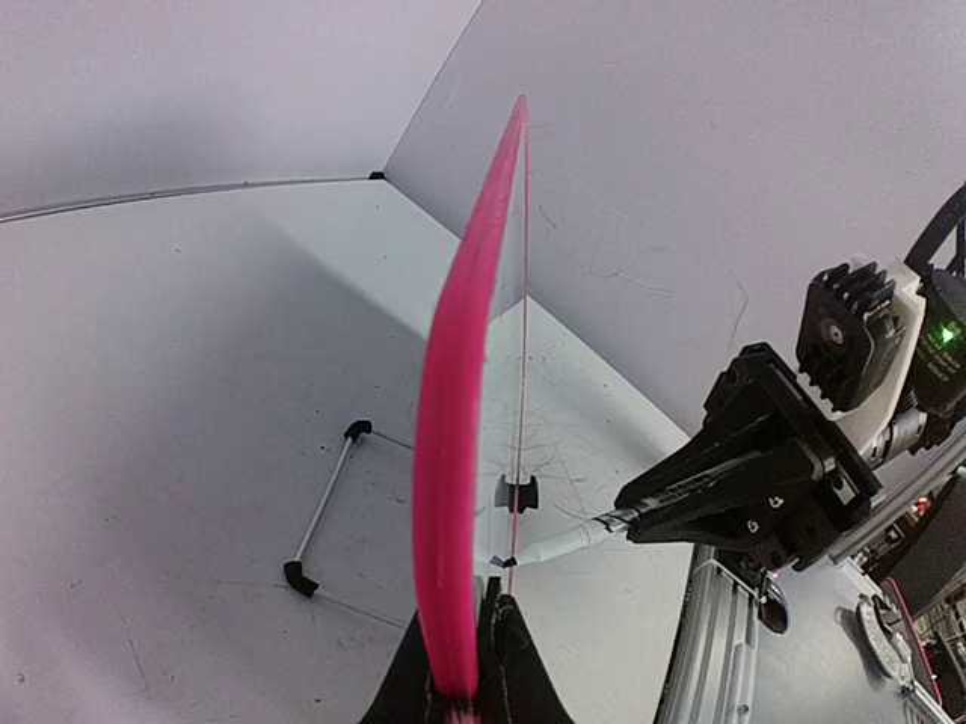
Operator: how much further does the gripper need to advance to be level with the marker at pixel [615, 521]
(Unit: cm)
Robot: 8.3 cm.
Operator: Is the marker at pixel [615, 521] left or right of the gripper, and by how much? (Unit: cm)
Robot: 5.7 cm to the right.
